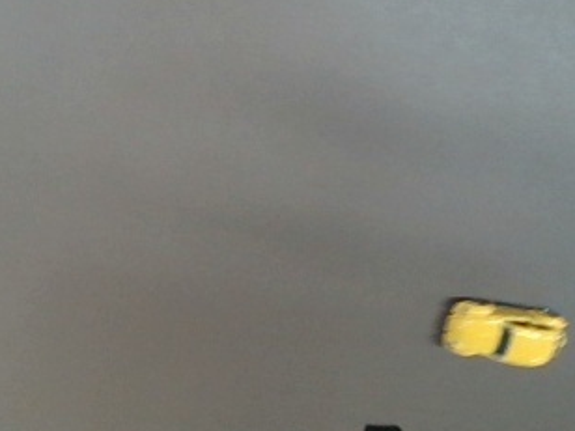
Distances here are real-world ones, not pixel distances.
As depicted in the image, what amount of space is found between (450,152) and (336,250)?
0.121 metres

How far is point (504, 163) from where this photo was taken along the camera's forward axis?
61.6 cm

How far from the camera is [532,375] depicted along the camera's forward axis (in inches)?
27.21

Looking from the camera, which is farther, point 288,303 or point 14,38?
point 288,303

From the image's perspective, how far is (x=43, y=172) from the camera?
0.528 m

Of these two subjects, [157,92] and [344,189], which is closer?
[157,92]

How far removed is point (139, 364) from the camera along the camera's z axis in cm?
59.7

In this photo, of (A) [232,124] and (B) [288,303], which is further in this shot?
(B) [288,303]

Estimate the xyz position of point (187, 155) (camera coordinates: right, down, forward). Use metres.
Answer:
(-0.077, -0.046, 0.551)

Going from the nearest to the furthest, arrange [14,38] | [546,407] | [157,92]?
[14,38], [157,92], [546,407]

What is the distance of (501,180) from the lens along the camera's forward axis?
0.620 m

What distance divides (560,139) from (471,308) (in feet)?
0.517

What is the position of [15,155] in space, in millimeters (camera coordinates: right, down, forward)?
(-203, -45, 519)

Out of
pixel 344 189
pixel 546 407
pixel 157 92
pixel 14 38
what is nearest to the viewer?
pixel 14 38

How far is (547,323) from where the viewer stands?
0.649 m

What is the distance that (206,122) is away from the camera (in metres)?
0.546

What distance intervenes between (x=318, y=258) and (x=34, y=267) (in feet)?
0.751

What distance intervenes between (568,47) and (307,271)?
0.893 feet

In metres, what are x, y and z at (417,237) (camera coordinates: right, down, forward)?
(0.105, 0.018, 0.619)

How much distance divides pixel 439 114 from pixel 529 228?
0.439 ft

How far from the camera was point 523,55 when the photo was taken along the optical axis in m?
0.589

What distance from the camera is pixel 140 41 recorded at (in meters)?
0.516

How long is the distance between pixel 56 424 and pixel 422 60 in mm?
421
